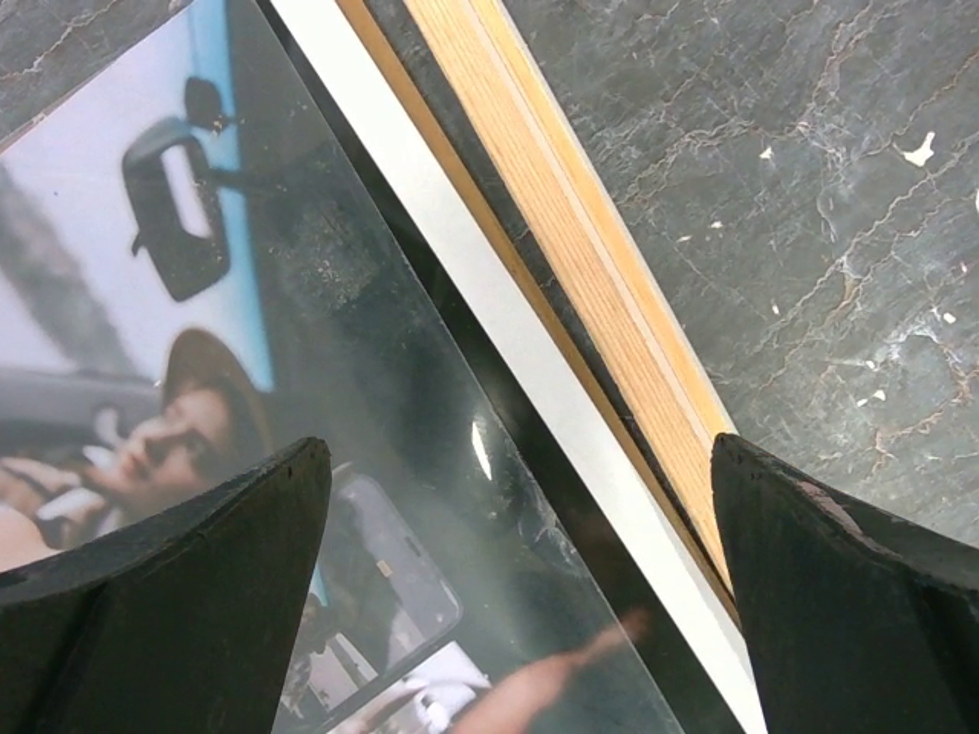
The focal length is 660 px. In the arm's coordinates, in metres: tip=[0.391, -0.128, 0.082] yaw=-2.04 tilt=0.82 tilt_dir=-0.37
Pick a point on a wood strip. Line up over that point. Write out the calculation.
Wood strip: pixel (666, 412)
Where the gripper would land: (541, 413)
Offset right in the picture ≈ 0.040 m
Offset up in the picture ≈ 0.000 m
Picture right, in the arm's axes = (cos(yaw), sin(yaw)) = (cos(-2.04), sin(-2.04)) = (-0.452, -0.892)
Picture up, in the arm's axes = (-sin(yaw), cos(yaw)) = (0.892, -0.452)
Move = offset right · picture right + offset up · picture up = 0.040 · (-0.452, -0.892) + 0.000 · (0.892, -0.452) = (-0.018, -0.036) m
Goal = tip + move = (0.391, -0.128) + (-0.018, -0.036) = (0.373, -0.164) m
Length of the move = √((-0.018)² + (-0.036)²) = 0.040 m
Lined up already (within 0.02 m)? 0.040 ≥ 0.02, so no
